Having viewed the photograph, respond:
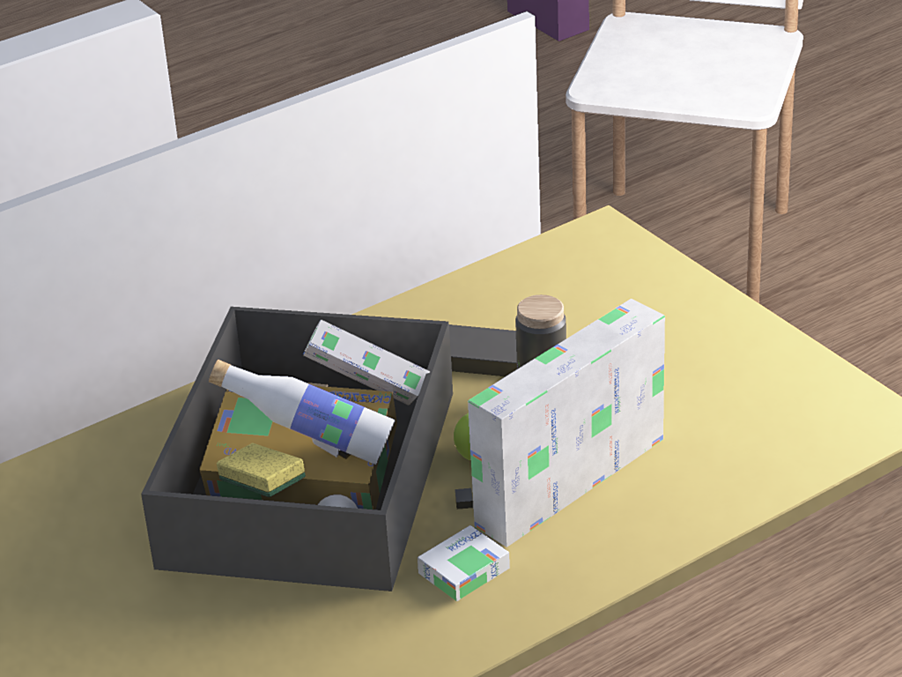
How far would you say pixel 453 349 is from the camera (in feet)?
9.506

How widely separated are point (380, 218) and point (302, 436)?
2.148 feet

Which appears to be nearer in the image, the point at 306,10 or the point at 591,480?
the point at 591,480

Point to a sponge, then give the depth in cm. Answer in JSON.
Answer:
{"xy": [261, 469], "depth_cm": 256.5}

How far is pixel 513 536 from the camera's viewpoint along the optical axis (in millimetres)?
2595

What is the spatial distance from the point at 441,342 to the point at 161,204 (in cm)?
50.2

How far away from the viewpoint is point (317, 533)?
250.6cm

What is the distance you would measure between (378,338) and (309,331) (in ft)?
0.310

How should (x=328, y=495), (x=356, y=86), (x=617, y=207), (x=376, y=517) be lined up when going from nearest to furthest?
(x=376, y=517) < (x=328, y=495) < (x=356, y=86) < (x=617, y=207)

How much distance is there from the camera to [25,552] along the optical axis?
103.55 inches

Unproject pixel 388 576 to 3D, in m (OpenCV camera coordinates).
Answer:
(-0.076, 0.286, 2.526)

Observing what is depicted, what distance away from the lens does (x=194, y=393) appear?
268.3 centimetres

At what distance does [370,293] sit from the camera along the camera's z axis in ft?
10.832

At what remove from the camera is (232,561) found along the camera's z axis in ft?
8.396

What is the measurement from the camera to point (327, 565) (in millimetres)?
2533

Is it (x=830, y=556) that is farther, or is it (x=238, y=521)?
(x=830, y=556)

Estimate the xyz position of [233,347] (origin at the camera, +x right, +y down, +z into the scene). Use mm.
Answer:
(-293, 12, 2844)

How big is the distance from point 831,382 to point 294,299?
84.8 centimetres
